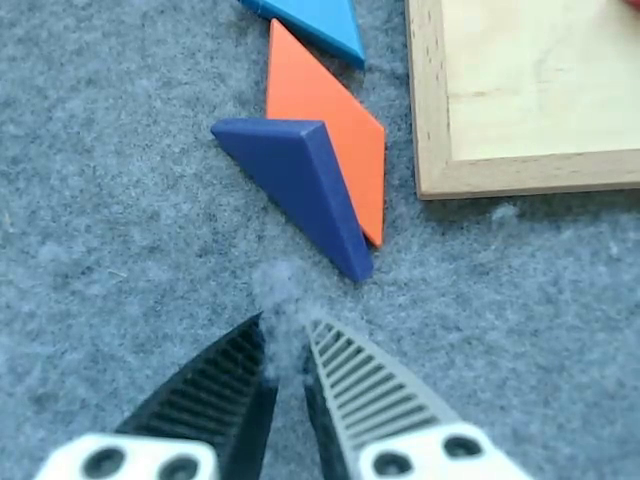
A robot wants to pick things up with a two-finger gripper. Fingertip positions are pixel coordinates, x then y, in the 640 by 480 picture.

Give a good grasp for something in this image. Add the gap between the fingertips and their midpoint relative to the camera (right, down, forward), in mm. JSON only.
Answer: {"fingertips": [[260, 216], [359, 125]], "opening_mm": 37, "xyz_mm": [-2, -19, 124]}

